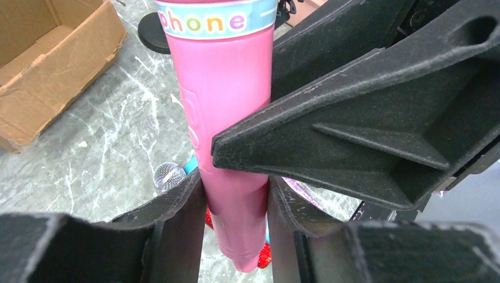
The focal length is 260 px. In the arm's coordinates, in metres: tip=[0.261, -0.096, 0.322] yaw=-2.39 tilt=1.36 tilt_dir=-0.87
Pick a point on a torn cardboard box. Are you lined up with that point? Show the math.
Torn cardboard box: pixel (77, 52)
Spot straight below the gripper: (238, 172)
Error right in the picture ≈ -0.200 m
Error up in the picture ≈ 0.221 m
Picture right, in the arm's axes = (cos(yaw), sin(yaw)) = (cos(-2.39), sin(-2.39)) = (-0.731, -0.683)
Picture up, in the arm's axes = (-sin(yaw), cos(yaw)) = (0.683, -0.731)
Move = error right × picture right + error up × picture up = -0.200 × (-0.731, -0.683) + 0.221 × (0.683, -0.731) = (0.297, -0.025) m
Target = tip + move = (0.261, -0.096) + (0.297, -0.025) = (0.558, -0.121) m
Length of the move = √(0.297² + (-0.025)²) = 0.298 m
Lined up (within 0.02 m)? 0.298 ≥ 0.02, so no
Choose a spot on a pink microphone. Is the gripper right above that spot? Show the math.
Pink microphone: pixel (219, 30)
Spot straight below the gripper: (238, 172)
Error right in the picture ≈ -0.028 m
Error up in the picture ≈ 0.004 m
Picture right, in the arm's axes = (cos(yaw), sin(yaw)) = (cos(-2.39), sin(-2.39)) = (-0.731, -0.683)
Picture up, in the arm's axes = (-sin(yaw), cos(yaw)) = (0.683, -0.731)
Move = error right × picture right + error up × picture up = -0.028 × (-0.731, -0.683) + 0.004 × (0.683, -0.731) = (0.023, 0.016) m
Target = tip + move = (0.261, -0.096) + (0.023, 0.016) = (0.284, -0.080) m
Length of the move = √(0.023² + 0.016²) = 0.028 m
Lined up (within 0.02 m)? 0.028 ≥ 0.02, so no
